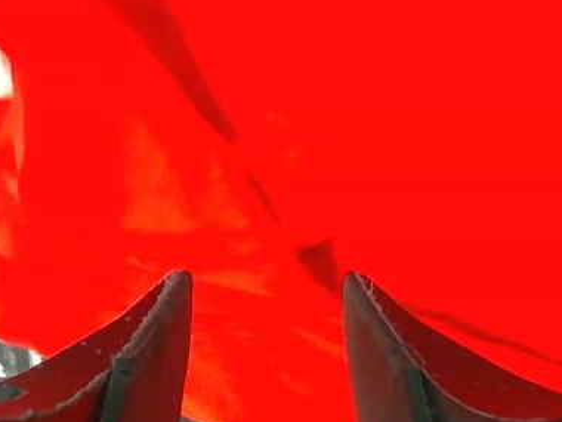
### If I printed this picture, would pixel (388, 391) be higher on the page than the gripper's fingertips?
no

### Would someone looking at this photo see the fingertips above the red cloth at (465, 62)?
no

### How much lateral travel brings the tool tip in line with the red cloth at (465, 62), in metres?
right 0.068 m

